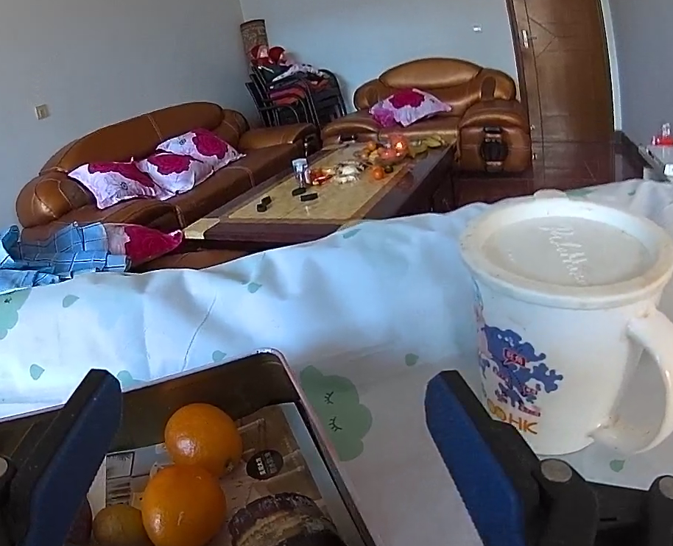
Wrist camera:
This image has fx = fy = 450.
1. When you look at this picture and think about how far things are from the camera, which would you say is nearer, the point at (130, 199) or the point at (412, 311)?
the point at (412, 311)
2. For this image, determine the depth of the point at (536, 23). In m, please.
3.30 metres
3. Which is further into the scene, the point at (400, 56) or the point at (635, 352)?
the point at (400, 56)
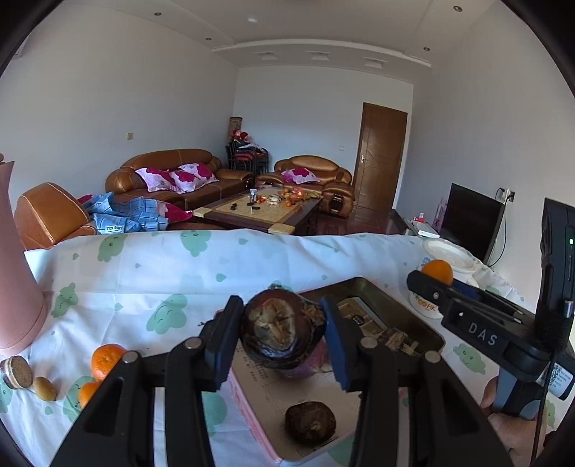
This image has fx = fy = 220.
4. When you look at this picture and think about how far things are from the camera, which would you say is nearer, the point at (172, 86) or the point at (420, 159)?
the point at (172, 86)
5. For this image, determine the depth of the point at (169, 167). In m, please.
2.44 metres
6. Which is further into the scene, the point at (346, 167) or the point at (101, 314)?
the point at (346, 167)
